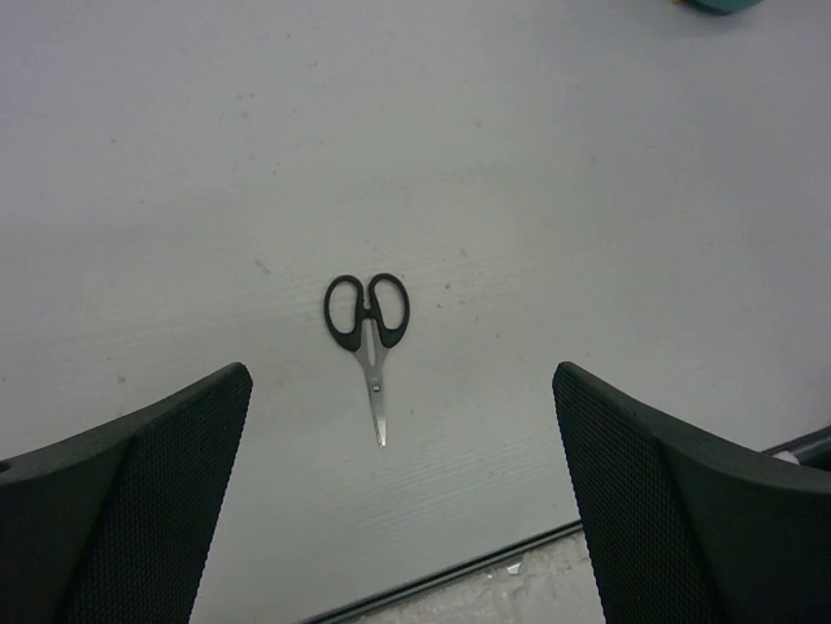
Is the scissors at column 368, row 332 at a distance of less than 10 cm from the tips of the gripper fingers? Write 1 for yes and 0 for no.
0
